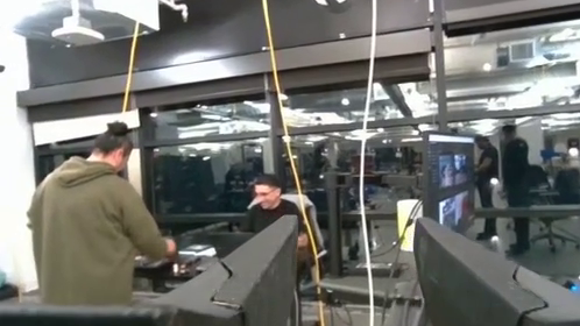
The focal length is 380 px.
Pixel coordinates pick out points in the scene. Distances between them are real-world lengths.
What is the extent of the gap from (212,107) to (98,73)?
1.243m

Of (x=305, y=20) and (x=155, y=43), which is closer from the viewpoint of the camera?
(x=305, y=20)

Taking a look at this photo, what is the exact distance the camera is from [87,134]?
13.397ft

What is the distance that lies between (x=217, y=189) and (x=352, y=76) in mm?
1664

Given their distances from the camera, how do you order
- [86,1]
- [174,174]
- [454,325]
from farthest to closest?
[174,174] > [86,1] > [454,325]

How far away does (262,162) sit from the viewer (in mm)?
3566

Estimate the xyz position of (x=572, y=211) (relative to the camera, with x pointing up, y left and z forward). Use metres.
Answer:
(-0.387, -2.257, 2.811)

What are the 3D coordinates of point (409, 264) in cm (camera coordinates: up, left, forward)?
(-37.0, -43.4, 133.2)

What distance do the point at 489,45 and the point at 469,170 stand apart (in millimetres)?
2164

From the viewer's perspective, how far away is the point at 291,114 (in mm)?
3532

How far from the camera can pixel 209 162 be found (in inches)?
147.15

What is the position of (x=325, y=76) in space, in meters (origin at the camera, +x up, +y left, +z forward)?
(0.751, -0.314, 3.260)

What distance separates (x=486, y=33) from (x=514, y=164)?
111.1 centimetres

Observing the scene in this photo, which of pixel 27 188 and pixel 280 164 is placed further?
pixel 27 188

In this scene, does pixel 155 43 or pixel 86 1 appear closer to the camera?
pixel 86 1

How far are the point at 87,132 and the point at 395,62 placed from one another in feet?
10.423

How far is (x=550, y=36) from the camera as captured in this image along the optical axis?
9.333 feet

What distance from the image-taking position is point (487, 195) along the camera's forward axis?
3.046m

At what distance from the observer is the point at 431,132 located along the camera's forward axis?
100.9 centimetres

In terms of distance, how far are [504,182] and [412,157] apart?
0.779m

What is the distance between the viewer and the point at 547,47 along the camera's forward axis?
112.13 inches

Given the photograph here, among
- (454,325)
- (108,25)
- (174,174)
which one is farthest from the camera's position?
(174,174)

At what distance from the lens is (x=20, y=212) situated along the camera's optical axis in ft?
13.903
